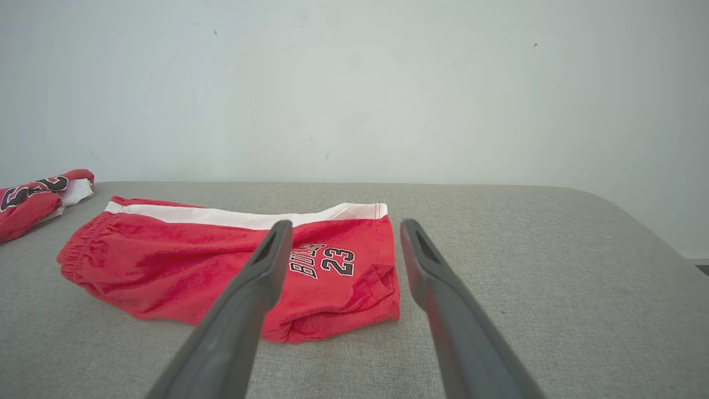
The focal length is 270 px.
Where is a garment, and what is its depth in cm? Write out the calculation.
Position in the image: (156, 256)
Opposite edges: (61, 265), (395, 274)
Size in the image = √((395 − 61)² + (274 − 265)²) = 334 px
Real size ≈ 27.9 cm
Distance = focal length × real size ÷ size in the image = 270 × 27.9 ÷ 334 = 22.6 cm
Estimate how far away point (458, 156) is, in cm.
54.1
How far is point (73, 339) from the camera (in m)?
0.212
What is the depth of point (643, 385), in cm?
16.9
